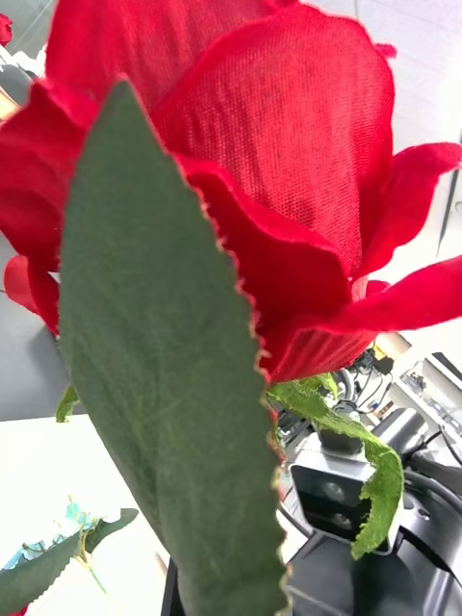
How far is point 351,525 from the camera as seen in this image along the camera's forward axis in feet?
0.556

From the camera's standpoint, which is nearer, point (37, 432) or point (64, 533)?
point (64, 533)

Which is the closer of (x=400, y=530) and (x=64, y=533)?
(x=400, y=530)

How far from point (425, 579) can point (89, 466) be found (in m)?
0.545

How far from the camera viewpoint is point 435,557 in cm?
18.3

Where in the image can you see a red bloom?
(250, 144)

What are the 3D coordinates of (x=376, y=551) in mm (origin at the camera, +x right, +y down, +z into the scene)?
(69, 114, 175)

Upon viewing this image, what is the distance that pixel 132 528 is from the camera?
566mm

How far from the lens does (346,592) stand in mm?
167

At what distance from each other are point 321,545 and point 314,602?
27 millimetres

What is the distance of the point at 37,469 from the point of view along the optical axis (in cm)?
51.9

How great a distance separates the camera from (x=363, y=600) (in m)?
0.163

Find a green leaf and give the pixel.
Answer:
[163, 386]

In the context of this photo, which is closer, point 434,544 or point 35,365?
point 434,544

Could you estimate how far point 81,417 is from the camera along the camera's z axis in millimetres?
676

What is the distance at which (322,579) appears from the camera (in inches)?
6.85

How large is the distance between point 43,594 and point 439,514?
0.415m

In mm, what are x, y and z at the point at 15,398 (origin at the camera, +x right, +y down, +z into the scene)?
(-939, 401, 1652)
